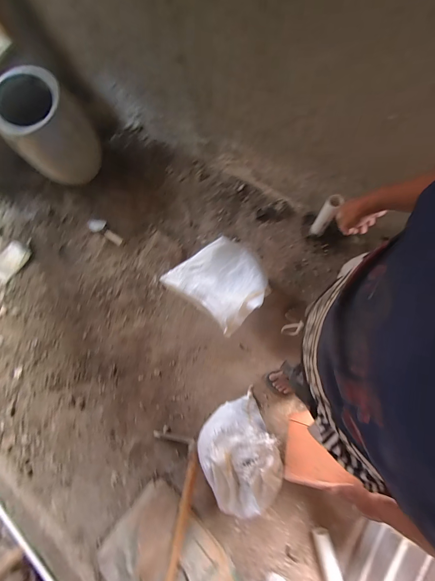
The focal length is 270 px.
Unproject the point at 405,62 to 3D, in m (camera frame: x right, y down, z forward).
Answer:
(0.459, -0.555, 0.665)

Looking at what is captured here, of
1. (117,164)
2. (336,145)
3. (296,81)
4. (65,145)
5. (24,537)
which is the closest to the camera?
(296,81)

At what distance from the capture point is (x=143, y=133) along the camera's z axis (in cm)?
152.6

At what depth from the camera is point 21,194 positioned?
5.153 feet

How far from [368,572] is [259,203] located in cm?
156.2

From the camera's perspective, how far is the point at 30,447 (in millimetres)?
1225

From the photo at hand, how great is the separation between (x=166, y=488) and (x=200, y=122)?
1656 mm

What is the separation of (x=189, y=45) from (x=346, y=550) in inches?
79.23

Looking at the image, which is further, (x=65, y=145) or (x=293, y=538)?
(x=65, y=145)

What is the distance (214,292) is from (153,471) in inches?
33.67

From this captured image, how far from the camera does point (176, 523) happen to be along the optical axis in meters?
1.096

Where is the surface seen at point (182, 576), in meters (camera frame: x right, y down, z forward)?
(-0.127, 1.033, 0.986)

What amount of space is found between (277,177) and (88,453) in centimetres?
152.6

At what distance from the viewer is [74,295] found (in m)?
1.446

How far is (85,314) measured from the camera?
142.3cm

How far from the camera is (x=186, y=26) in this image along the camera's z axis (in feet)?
2.997

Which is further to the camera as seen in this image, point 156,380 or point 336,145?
point 156,380

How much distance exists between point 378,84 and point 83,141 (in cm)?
134.8

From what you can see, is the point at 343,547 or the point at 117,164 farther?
the point at 117,164

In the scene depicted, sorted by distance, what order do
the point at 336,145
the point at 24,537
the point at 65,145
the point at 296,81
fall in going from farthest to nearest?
the point at 65,145 > the point at 24,537 > the point at 336,145 > the point at 296,81

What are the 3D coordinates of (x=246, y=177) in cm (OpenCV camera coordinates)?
(15.0, -58.5, 141.3)

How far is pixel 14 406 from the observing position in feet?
4.153

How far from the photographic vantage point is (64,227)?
1.517 meters
